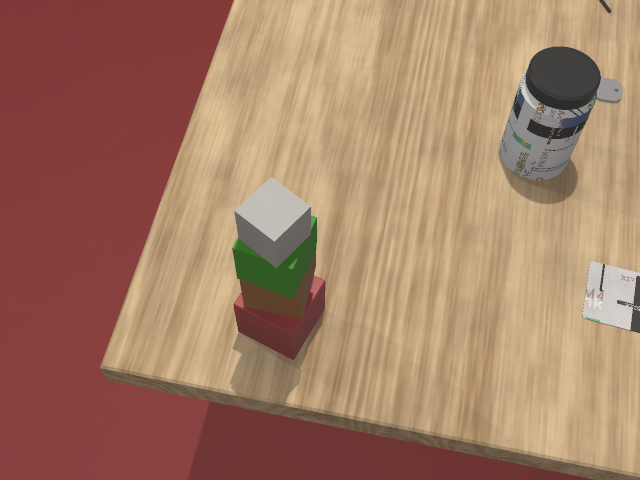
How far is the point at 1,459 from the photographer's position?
1316mm

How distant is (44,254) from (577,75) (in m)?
1.13

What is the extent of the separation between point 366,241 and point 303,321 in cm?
11.4

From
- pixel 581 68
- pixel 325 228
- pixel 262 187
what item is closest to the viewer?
pixel 262 187

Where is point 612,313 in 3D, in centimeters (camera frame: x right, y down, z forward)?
(23.3, 5.9, 65.6)

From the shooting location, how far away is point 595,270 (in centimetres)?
67.6

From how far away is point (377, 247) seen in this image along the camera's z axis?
0.69 m

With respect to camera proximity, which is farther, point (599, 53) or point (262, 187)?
point (599, 53)

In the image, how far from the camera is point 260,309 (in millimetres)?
599

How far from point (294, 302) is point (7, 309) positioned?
40.41 inches

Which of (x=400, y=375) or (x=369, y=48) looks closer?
(x=400, y=375)

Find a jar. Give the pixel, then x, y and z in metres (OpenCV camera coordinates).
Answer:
(549, 112), at (0.179, -0.099, 0.642)

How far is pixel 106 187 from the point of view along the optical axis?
158.3 centimetres

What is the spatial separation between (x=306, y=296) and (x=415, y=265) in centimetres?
12.3

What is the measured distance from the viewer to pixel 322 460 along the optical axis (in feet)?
4.33

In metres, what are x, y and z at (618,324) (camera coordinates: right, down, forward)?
(0.236, 0.067, 0.652)

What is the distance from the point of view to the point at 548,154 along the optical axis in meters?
0.68

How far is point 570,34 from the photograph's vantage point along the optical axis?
0.81 meters
